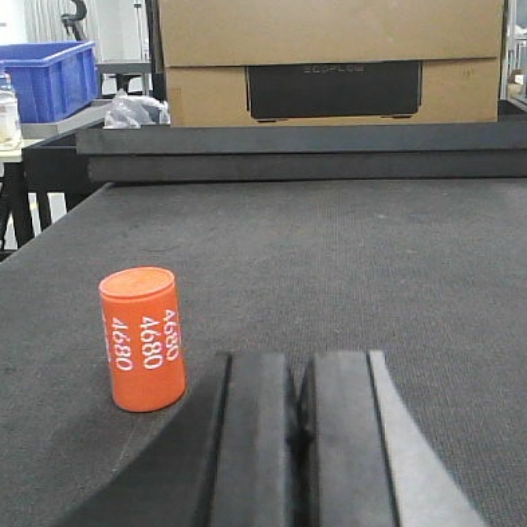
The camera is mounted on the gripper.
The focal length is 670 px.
The length of the orange cylinder is about 88 millimeters.
The orange cylinder is approximately 42 millimeters in width.
